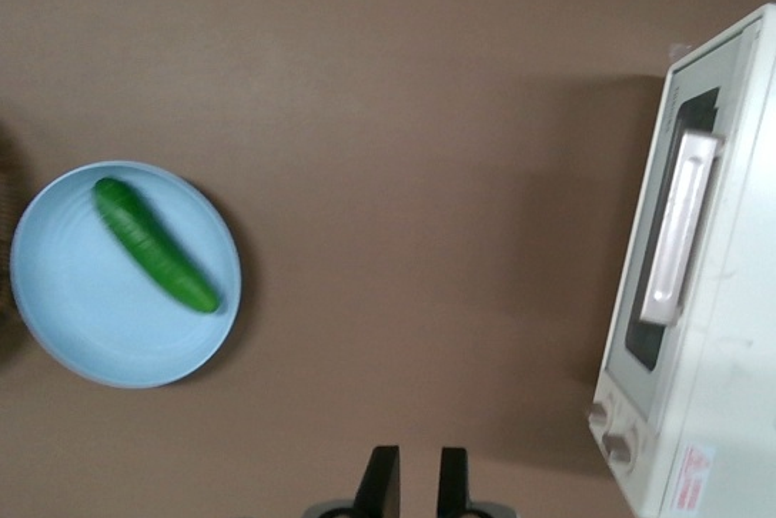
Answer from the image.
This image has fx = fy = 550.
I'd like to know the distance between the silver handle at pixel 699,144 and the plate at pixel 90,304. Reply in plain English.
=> My estimate is 59.4 centimetres.
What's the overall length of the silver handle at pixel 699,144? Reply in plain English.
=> Somewhere around 13.2 centimetres.
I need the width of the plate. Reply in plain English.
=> The plate: about 22.2 centimetres.
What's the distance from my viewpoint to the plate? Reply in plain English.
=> I'd say 56.7 centimetres.
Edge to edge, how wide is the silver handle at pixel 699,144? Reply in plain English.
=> About 2.3 centimetres, judging by the image.
